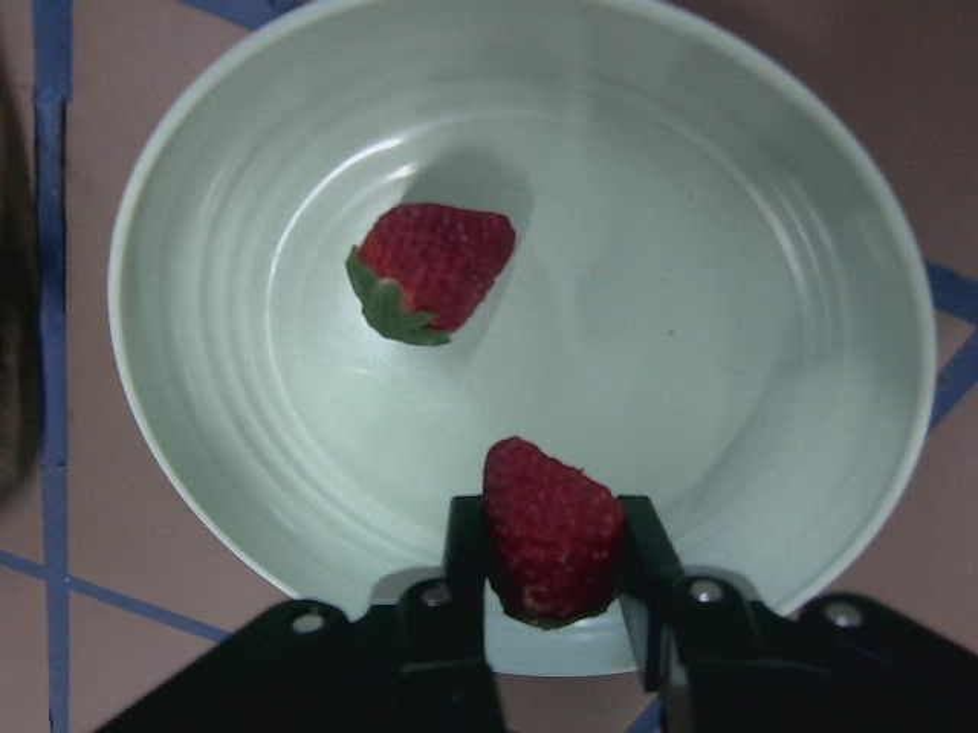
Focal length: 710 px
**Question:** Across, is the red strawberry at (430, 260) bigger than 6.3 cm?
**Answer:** No.

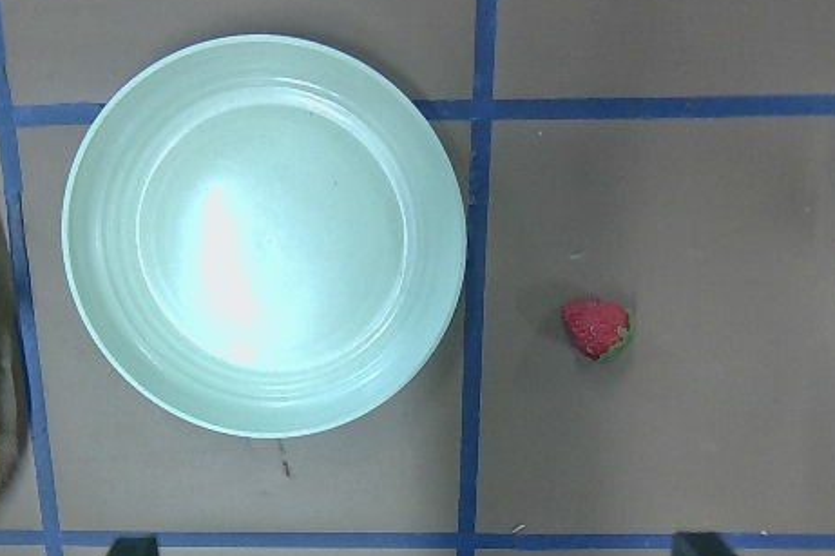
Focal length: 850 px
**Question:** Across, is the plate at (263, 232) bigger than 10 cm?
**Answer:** Yes.

